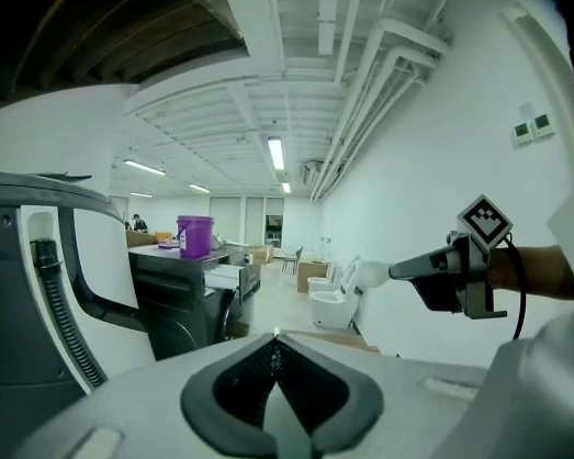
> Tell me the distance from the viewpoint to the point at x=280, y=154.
About 2707 millimeters.
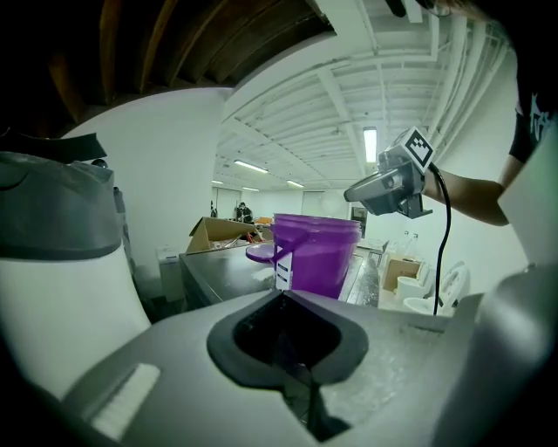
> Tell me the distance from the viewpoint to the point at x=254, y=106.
About 1607 millimeters.
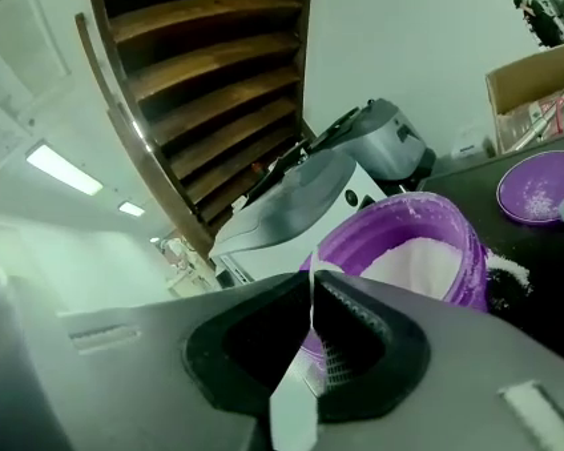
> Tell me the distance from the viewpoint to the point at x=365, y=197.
About 572 millimeters.
